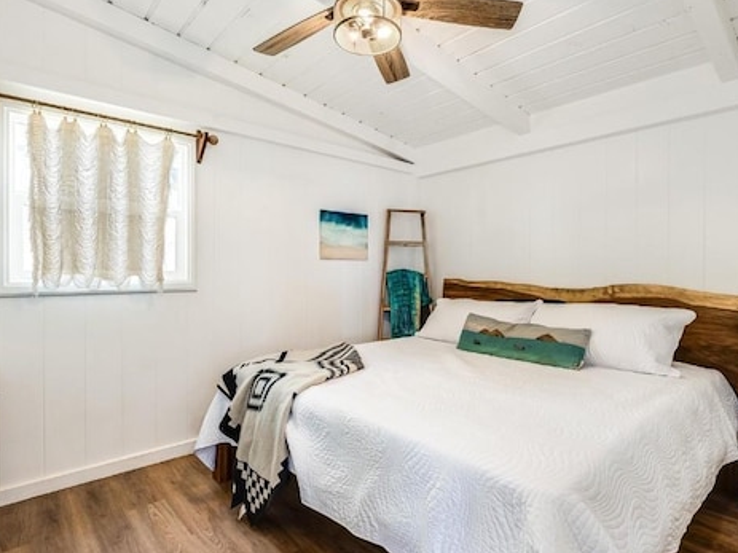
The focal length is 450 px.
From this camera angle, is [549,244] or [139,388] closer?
[139,388]

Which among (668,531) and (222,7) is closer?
(668,531)

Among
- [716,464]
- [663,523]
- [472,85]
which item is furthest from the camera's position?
[472,85]

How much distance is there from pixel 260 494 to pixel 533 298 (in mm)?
2206

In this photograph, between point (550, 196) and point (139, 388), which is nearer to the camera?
point (139, 388)

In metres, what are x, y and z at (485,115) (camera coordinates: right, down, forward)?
(0.84, -1.16, 3.20)

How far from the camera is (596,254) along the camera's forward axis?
299 cm

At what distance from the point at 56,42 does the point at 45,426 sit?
2.02m

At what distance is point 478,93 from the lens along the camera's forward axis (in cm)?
284

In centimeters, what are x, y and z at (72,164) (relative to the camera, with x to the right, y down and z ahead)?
(-157, -59, 240)

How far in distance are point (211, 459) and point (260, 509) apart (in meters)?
0.60

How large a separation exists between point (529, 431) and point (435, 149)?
2.97 metres

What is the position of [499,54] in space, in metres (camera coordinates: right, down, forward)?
(0.76, -1.28, 2.56)

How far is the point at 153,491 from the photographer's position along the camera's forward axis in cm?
243

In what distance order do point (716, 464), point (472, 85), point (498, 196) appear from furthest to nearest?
point (498, 196)
point (472, 85)
point (716, 464)

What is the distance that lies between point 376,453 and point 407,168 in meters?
3.00

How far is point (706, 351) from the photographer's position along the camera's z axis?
2433 mm

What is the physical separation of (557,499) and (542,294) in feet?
7.24

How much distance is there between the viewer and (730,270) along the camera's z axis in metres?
2.45

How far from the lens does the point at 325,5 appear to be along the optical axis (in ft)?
7.34

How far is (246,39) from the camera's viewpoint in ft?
8.69

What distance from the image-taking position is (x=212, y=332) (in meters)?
2.99

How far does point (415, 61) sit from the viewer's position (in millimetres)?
2419
